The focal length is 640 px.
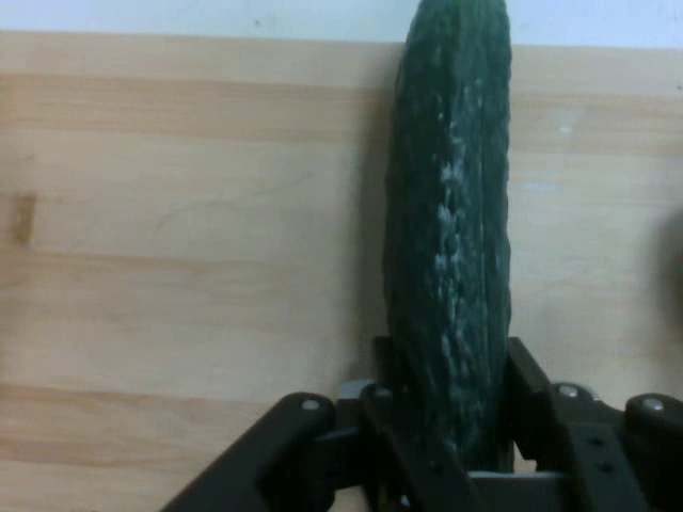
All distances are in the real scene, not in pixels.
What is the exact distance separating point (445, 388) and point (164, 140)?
142 millimetres

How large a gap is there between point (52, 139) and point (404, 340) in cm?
15.9

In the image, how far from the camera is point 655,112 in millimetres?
226

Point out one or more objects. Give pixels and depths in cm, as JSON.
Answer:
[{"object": "bare board", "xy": [183, 235], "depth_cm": 22.6}, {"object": "cucumber", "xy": [447, 255], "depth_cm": 15.6}]

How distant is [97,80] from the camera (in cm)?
24.2

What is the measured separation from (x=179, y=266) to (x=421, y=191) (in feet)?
0.327

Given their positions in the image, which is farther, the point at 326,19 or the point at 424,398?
the point at 326,19

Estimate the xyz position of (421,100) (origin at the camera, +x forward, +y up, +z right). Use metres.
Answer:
(0.168, 0.040, 0.020)

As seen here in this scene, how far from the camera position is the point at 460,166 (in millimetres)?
161

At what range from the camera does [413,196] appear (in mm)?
163

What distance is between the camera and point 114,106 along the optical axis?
0.239m

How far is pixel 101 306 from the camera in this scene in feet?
0.727

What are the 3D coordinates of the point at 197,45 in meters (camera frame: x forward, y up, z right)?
(0.243, 0.079, -0.054)

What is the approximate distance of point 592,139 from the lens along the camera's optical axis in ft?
0.736

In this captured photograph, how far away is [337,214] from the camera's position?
0.737ft

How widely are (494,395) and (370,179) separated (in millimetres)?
98
